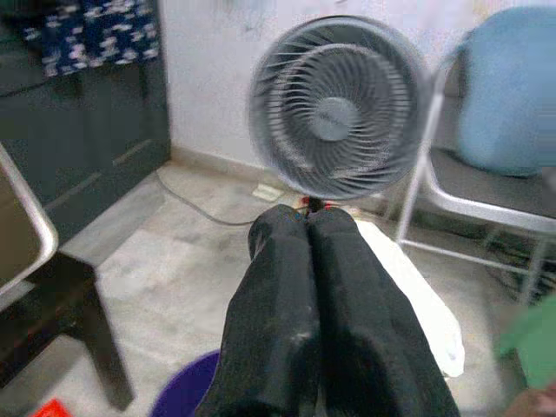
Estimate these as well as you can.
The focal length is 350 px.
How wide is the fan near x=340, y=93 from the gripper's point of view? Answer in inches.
9.6 in.
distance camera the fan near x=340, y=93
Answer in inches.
19.2 in.
